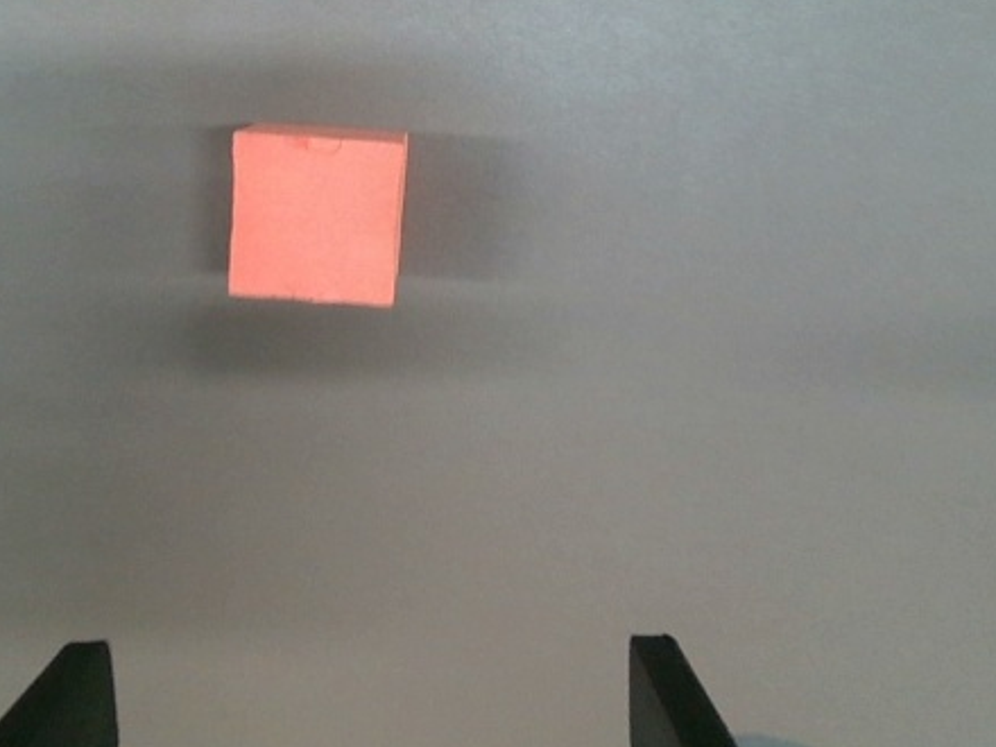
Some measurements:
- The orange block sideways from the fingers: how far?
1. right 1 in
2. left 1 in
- 2
